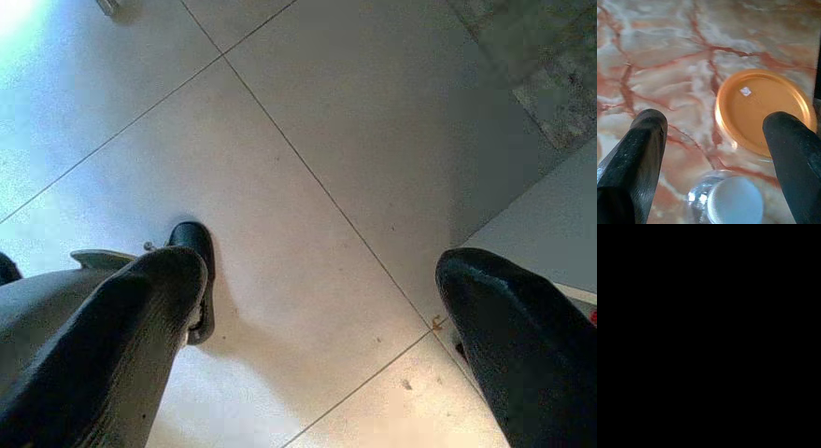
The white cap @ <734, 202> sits 106 millimeters from the camera.
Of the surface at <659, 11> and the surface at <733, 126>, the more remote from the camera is the surface at <659, 11>.
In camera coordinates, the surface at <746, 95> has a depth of 257 millimeters.
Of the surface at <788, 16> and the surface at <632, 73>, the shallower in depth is the surface at <632, 73>.
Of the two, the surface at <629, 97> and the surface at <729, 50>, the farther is the surface at <729, 50>.
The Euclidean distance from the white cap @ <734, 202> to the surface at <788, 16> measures 504 millimeters.
